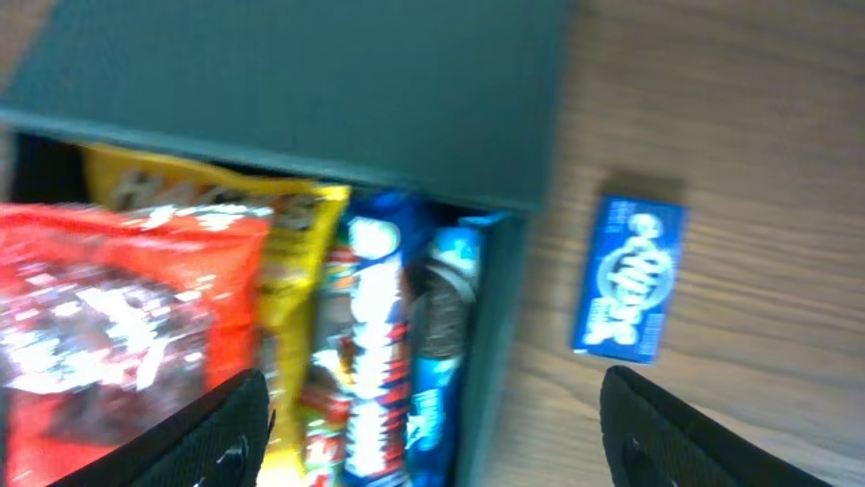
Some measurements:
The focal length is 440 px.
delta to the lid at pixel column 376, row 92 (gripper frame) ... Left: 2 cm; up: 5 cm; forward: 10 cm.
